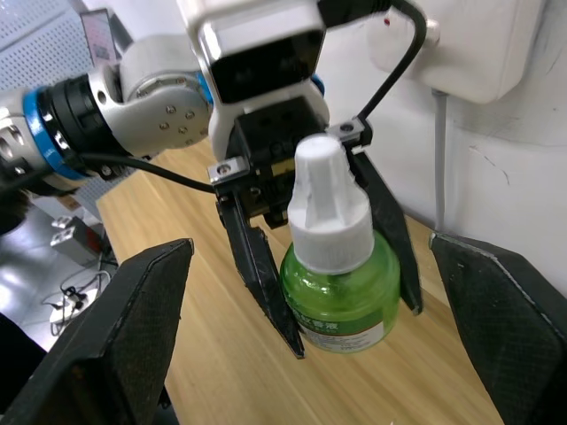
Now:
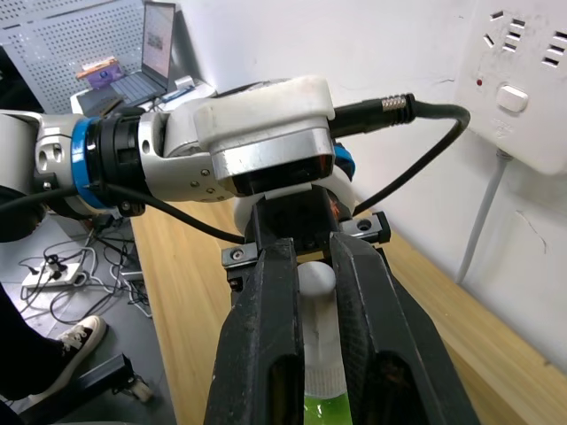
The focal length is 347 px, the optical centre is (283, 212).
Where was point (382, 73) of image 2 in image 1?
hidden
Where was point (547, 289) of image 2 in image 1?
[521, 218]
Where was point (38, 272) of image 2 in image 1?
[61, 306]
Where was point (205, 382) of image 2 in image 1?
[204, 391]
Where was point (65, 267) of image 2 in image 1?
[84, 296]
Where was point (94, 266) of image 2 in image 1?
hidden
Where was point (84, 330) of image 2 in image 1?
hidden
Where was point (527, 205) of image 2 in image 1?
[477, 139]
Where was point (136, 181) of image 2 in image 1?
moved
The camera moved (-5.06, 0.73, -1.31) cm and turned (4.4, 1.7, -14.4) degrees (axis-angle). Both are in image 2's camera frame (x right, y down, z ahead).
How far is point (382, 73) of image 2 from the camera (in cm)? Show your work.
In image 1: hidden, so can't triangulate
Depth by eye ≈ 35.1 cm
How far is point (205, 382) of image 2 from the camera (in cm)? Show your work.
In image 1: (204, 391)
Lens distortion: small
Corrected for the turn = (204, 391) rotated by (-4.4, -1.7, 14.4) degrees = (142, 399)
Parallax in x = 142 - 205 = -63 px
Pixels from centre = 142 - 283 = -141 px
Depth = (focal length × move right - pixels from centre × move ahead) / parallax = (347 × (-5.06) - (-141) × (-1.31)) / (-63) = (-1755.82 - 184.71) / (-63) = -1940.53 / (-63) = 30.8 cm
